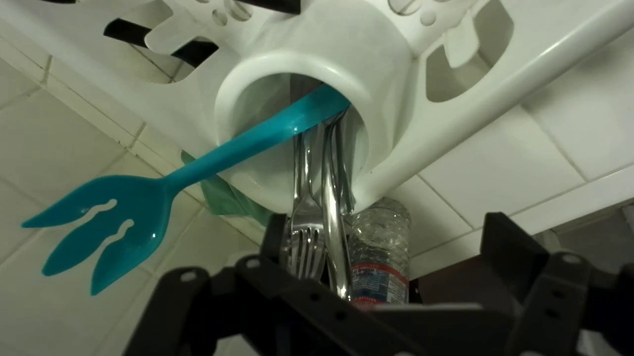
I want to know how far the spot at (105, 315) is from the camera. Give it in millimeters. 353
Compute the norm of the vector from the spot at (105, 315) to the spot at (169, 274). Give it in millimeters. 312
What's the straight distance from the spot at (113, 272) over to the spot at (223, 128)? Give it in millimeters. 117
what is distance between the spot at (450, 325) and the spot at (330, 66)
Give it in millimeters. 153
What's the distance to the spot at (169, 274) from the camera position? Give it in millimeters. 108
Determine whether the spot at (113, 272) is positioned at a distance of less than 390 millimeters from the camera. Yes.
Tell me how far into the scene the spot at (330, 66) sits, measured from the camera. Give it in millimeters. 203
